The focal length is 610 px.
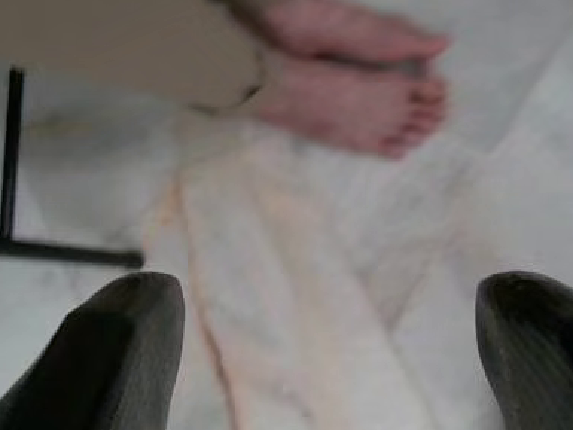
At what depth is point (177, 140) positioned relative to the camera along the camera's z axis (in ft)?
2.563

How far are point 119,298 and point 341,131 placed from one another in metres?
0.601

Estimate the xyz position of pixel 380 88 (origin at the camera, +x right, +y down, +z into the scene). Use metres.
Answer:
(0.099, -0.134, 0.653)

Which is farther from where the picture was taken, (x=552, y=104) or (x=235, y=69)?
(x=552, y=104)

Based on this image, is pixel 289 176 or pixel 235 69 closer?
pixel 235 69

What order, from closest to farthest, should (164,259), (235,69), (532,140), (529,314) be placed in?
1. (529,314)
2. (235,69)
3. (532,140)
4. (164,259)

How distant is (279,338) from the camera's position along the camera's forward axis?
68.4 cm

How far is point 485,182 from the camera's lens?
0.646 meters

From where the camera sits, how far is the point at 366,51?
65.2 centimetres

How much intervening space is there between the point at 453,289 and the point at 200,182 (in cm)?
32.7

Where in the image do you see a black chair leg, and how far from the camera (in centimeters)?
(8, 153), 60.1 centimeters

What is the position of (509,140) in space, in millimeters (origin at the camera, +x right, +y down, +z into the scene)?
(235, -78, 647)

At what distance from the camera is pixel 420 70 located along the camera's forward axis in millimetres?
666

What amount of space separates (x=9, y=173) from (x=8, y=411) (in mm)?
591

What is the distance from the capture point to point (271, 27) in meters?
0.647

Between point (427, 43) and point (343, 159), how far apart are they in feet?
0.496

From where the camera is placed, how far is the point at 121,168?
31.59 inches

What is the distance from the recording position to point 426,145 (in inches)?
26.37
